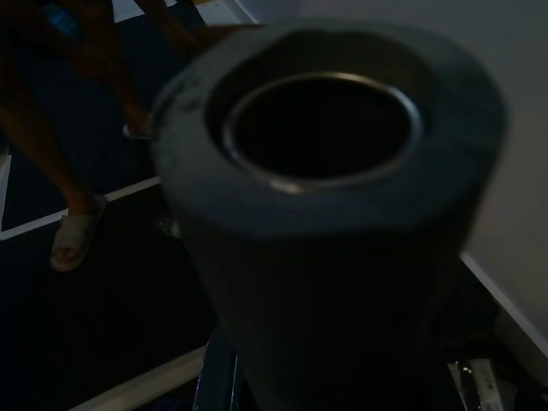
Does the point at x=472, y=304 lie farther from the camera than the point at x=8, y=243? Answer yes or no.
no
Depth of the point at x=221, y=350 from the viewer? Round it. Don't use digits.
seven centimetres
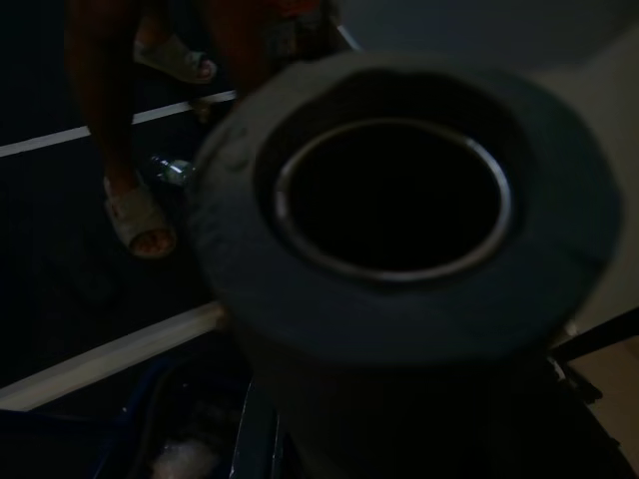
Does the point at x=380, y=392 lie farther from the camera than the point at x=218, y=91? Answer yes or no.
no
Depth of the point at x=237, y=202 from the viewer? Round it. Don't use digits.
seven centimetres
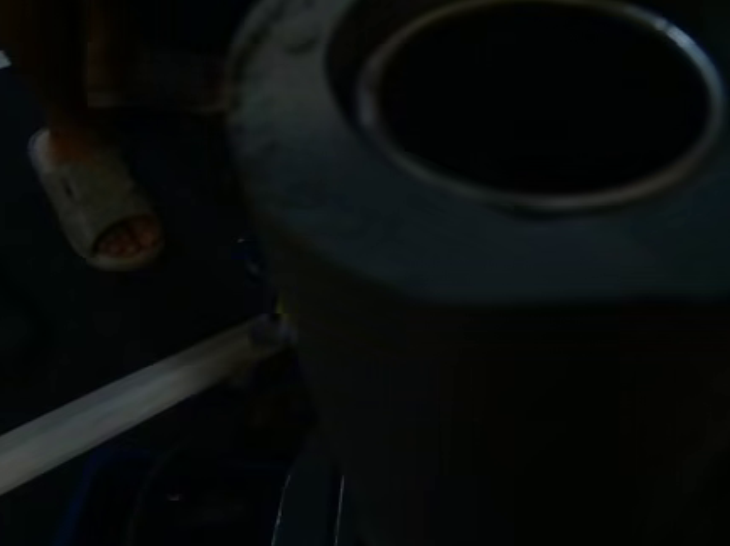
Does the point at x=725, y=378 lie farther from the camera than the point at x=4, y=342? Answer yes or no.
no
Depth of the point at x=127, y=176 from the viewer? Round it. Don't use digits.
eighty-seven centimetres
